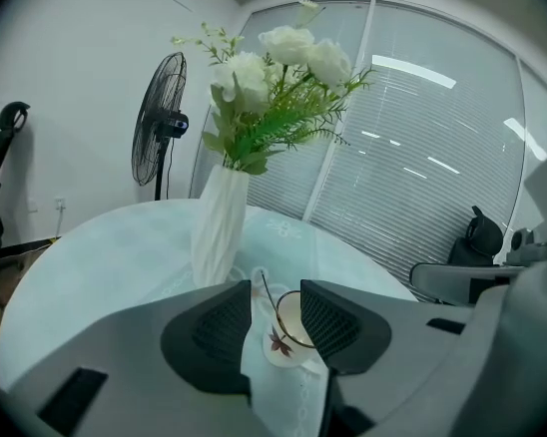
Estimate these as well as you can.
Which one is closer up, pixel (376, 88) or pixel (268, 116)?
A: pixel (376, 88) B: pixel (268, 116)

B

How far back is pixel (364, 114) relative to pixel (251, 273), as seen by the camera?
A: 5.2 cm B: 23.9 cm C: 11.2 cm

B

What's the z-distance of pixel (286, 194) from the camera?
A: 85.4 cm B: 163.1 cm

A

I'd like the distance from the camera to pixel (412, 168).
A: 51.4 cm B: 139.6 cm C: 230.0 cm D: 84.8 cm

A

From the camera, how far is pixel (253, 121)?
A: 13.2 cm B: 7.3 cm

A

